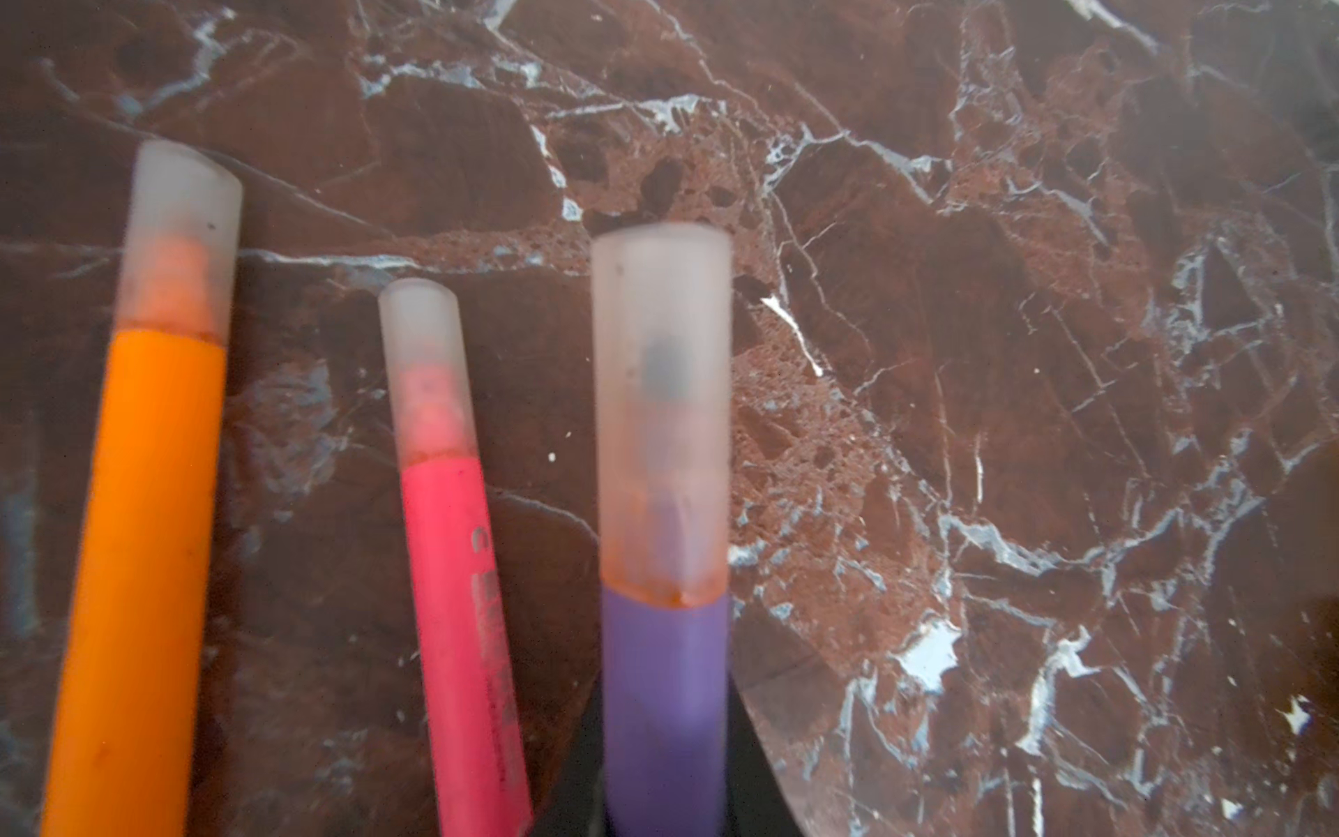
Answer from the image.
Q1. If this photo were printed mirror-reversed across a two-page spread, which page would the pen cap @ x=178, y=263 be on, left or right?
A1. Right.

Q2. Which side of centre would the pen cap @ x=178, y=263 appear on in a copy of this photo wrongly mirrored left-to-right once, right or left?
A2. Right.

